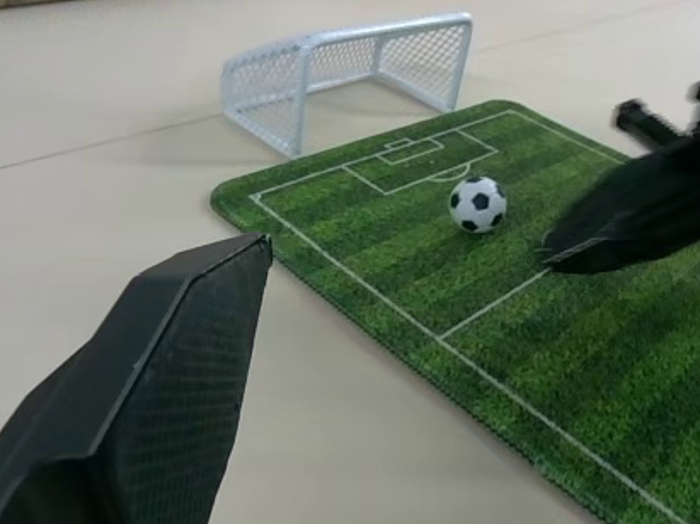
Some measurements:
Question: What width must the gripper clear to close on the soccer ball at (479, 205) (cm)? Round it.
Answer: Approximately 2 cm

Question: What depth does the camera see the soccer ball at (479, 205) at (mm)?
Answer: Approximately 260 mm

